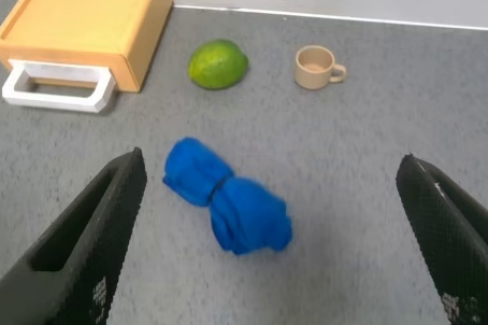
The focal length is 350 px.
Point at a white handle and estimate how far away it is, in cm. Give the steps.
Pixel: (28, 69)
Opposite edges: (6, 81), (112, 91)
Span in the image = √((112 − 6)² + (91 − 81)²) = 106 px
Real span ≈ 15.1 cm
Depth = focal length × real span / span in the image = 350 × 15.1 / 106 = 49.9 cm
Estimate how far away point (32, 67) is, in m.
0.489
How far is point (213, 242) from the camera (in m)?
0.410
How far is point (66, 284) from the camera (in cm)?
7.4
